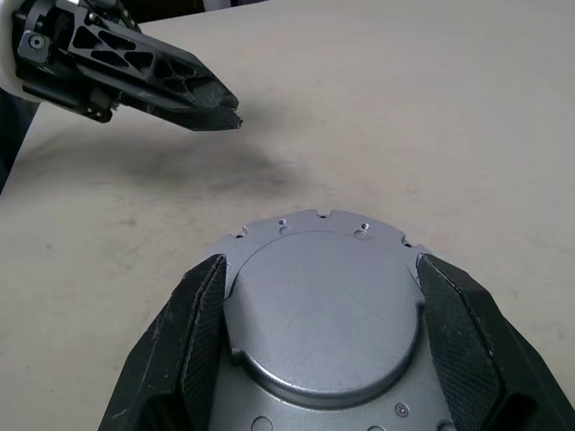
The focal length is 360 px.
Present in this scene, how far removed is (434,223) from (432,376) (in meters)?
0.104

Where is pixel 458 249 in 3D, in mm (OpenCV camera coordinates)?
(77, 15, 160)

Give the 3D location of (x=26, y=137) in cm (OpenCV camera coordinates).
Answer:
(-21.9, -6.5, 29.4)

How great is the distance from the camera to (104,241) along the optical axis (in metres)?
0.190

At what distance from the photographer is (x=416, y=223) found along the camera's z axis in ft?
0.578

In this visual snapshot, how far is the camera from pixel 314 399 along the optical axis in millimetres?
78

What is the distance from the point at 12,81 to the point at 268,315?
0.582 feet

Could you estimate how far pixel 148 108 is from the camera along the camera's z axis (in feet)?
0.602

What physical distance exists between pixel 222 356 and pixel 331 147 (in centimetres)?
17.1

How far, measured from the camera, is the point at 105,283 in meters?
0.167

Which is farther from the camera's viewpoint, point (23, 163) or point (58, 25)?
point (23, 163)

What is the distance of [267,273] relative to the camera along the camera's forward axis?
103mm

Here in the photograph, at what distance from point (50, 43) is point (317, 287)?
16.2 cm

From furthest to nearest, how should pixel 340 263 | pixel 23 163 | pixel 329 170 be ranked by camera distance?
pixel 23 163
pixel 329 170
pixel 340 263

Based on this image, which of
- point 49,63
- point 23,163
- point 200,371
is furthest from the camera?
point 23,163

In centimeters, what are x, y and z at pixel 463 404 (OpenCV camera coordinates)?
(3.6, 3.8, 7.2)

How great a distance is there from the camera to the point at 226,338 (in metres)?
0.092

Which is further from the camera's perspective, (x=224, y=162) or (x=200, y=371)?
(x=224, y=162)

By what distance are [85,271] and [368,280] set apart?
0.473ft

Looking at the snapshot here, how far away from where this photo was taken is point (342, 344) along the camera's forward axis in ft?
0.283

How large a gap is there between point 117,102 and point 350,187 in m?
0.135

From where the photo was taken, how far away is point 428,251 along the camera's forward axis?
0.375 ft

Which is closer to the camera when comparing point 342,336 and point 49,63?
point 342,336
